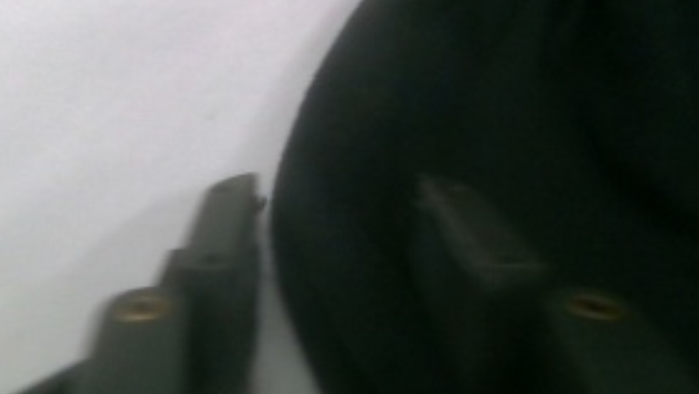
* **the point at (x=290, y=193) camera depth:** 10cm
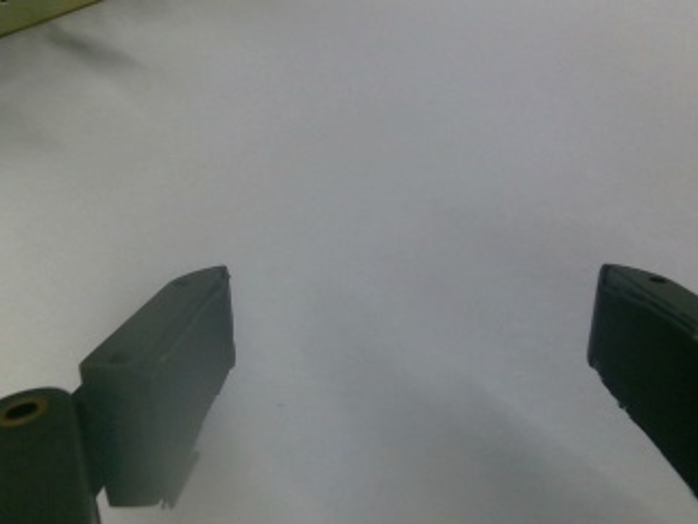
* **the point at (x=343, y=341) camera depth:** 15cm
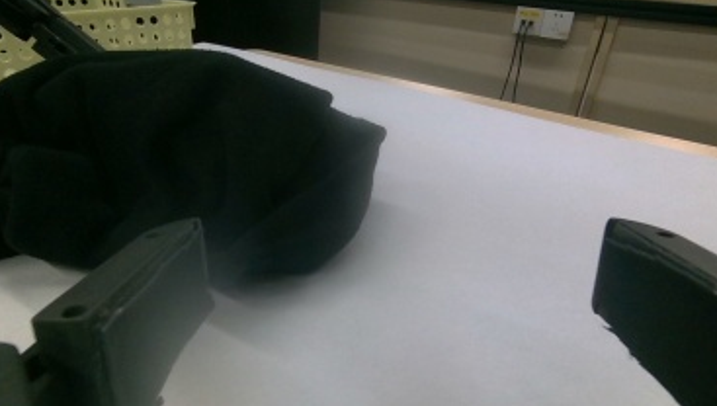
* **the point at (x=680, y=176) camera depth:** 33cm
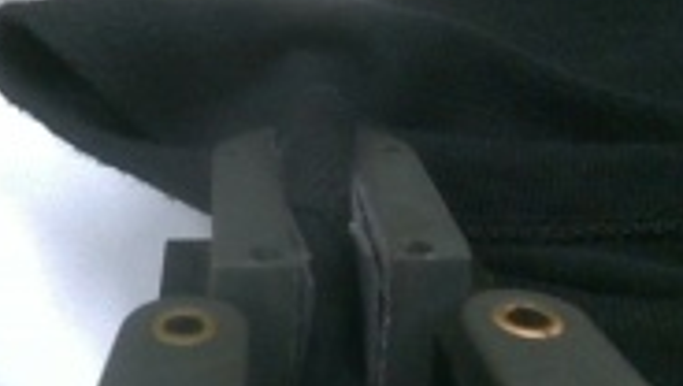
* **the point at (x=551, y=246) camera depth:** 13cm
